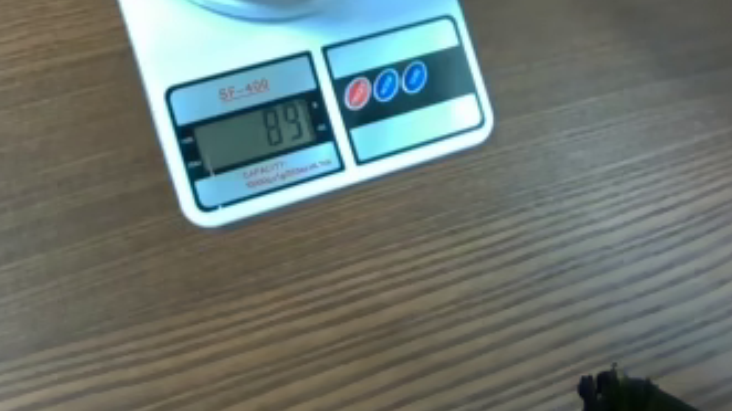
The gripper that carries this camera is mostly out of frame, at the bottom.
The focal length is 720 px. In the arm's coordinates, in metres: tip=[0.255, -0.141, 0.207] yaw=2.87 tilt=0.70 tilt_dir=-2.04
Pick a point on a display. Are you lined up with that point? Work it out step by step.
Display: at (268, 131)
Going straight down, the gripper lands at: (184, 348)
Offset right in the image ≈ 0.032 m
Offset up in the image ≈ 0.092 m
Image right, in the arm's axes = (cos(yaw), sin(yaw)) = (cos(2.87), sin(2.87)) = (-0.963, 0.268)
Image up, in the arm's axes = (-sin(yaw), cos(yaw)) = (-0.268, -0.963)
Move = offset right × image right + offset up × image up = 0.032 × (-0.963, 0.268) + 0.092 × (-0.268, -0.963) = (-0.055, -0.080) m
New position = tip + move = (0.255, -0.141) + (-0.055, -0.080) = (0.200, -0.221) m
Distance to move = √((-0.055)² + (-0.080)²) = 0.097 m
Lined up (within 0.02 m)? 0.097 ≥ 0.02, so no
